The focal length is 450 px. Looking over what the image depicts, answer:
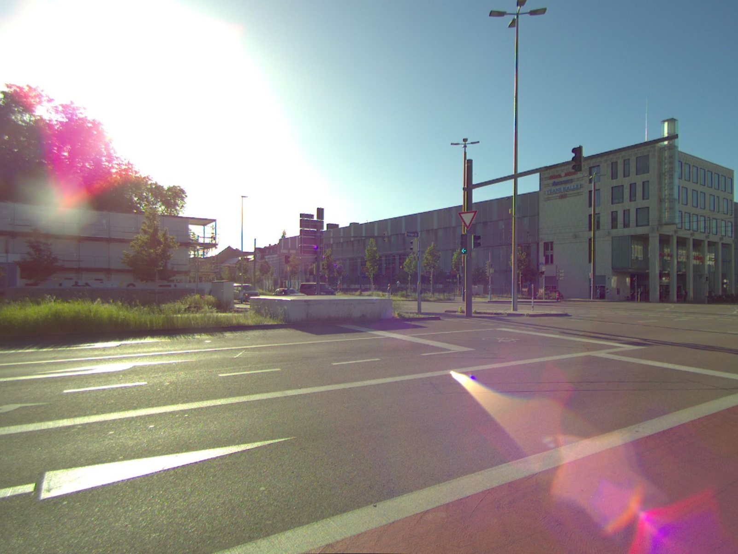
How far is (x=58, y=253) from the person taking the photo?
4109 centimetres

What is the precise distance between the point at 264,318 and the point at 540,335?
7.74 metres

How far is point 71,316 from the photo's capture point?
1068 centimetres

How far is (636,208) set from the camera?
65.5 m

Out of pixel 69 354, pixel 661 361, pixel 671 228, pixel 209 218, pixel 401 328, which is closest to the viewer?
pixel 69 354

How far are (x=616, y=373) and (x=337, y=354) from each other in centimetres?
460

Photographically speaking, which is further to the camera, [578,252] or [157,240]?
[578,252]

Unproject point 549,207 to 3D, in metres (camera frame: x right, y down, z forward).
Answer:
(29.60, -11.06, 75.77)

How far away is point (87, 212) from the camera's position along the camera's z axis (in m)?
42.5

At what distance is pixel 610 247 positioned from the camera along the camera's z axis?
2682 inches

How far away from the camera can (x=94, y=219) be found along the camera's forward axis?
141 ft

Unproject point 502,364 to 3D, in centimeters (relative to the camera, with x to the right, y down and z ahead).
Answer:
(224, 143, 773)

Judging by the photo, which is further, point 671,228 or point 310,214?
point 671,228

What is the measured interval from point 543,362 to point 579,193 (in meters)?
71.7

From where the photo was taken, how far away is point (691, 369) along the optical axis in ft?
25.4

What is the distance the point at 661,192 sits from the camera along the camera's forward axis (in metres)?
63.5

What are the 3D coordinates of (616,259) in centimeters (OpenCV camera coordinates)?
(3611, -244, 6729)

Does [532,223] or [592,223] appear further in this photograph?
[532,223]

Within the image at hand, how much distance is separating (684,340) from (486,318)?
5.97m

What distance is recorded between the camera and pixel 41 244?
37.5 metres

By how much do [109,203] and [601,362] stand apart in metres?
55.6

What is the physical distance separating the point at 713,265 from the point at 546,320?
77.4 meters

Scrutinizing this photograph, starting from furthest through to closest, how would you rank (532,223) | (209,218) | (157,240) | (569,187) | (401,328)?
(532,223), (569,187), (209,218), (157,240), (401,328)
